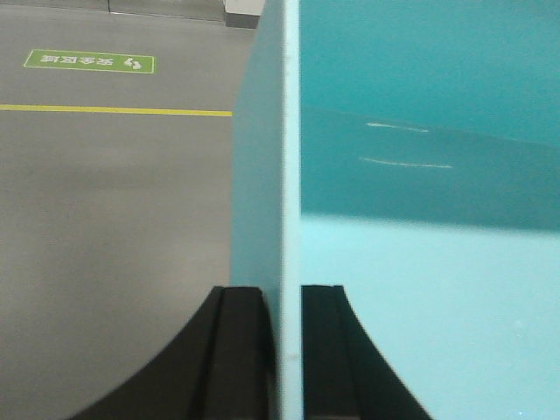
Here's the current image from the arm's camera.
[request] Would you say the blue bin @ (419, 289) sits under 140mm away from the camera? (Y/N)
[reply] N
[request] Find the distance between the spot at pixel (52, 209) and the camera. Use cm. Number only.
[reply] 147
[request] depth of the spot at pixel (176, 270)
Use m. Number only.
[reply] 1.46
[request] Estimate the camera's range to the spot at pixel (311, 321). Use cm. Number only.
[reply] 9
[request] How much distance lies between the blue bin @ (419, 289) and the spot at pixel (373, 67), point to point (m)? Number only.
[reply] 0.12
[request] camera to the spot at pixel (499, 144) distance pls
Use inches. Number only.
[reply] 10
